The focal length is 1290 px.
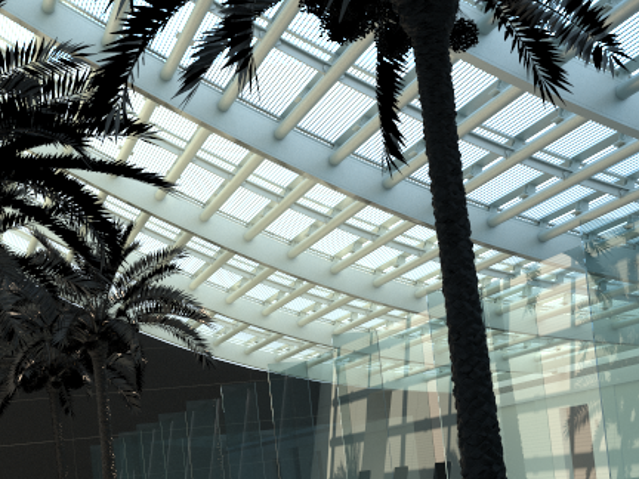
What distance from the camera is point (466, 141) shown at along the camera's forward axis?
61.0ft

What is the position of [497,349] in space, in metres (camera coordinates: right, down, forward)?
(1.51, 0.93, 10.88)

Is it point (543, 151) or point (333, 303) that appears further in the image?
point (333, 303)

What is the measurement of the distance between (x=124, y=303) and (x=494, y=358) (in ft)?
56.4

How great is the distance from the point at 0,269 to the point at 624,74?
9044mm

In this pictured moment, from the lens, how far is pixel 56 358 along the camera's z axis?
120 feet

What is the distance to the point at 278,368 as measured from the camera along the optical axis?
16.4 meters

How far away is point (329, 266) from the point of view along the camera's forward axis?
27165 millimetres

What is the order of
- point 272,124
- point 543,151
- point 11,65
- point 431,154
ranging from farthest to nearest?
point 272,124 > point 543,151 > point 11,65 > point 431,154

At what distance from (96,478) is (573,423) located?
27.0 meters

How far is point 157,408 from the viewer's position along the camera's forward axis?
3826 centimetres

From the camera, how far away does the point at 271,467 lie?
18.5m

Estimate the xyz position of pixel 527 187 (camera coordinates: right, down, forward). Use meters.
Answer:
(3.30, -0.84, 20.52)

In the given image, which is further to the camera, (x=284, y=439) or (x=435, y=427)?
(x=284, y=439)

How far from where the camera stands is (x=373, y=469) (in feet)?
44.4

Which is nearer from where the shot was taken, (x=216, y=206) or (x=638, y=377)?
(x=638, y=377)

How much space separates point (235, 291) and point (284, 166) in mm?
10917

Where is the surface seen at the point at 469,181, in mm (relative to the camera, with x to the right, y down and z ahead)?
(2324, -897, 20065)

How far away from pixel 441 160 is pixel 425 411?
441 cm

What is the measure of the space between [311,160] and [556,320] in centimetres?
1150

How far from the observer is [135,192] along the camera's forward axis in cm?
2637

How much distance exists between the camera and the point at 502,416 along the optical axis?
10.8 m

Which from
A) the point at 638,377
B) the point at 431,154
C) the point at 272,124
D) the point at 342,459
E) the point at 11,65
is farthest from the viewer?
the point at 272,124
